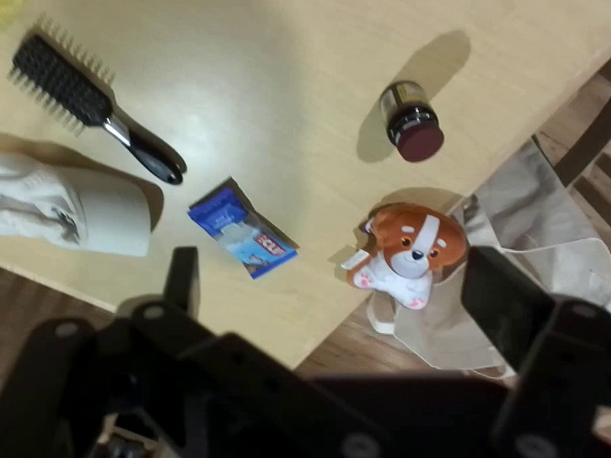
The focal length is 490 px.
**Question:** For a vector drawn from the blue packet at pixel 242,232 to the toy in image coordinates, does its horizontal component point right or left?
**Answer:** Right.

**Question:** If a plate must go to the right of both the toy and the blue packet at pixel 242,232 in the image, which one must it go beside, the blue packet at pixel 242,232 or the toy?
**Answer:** The toy.

